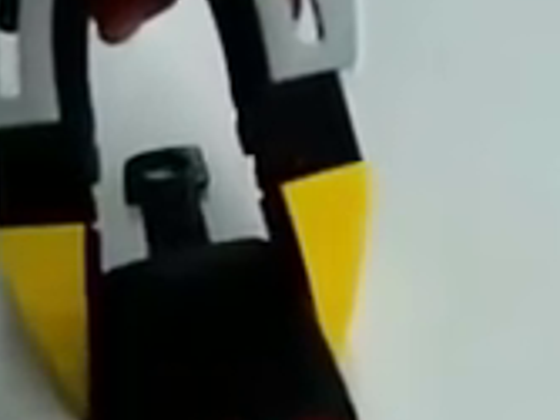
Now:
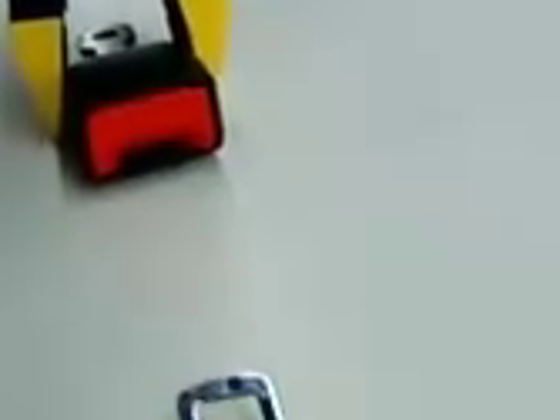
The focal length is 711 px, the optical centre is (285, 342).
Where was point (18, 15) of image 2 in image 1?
[9, 211]
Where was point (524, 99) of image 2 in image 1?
out of view
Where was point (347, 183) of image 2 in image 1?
out of view
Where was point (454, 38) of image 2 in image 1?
out of view
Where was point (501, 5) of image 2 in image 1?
out of view
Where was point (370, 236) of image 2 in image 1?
out of view
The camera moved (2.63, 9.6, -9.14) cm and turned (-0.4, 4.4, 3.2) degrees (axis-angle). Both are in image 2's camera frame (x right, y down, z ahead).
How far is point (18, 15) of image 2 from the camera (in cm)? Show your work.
In image 1: (9, 211)
Lens distortion: too large to triangulate
Depth by eye ≈ 23.0 cm
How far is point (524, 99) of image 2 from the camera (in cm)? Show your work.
In image 1: out of view, so can't triangulate
Depth by eye ≈ 27.4 cm
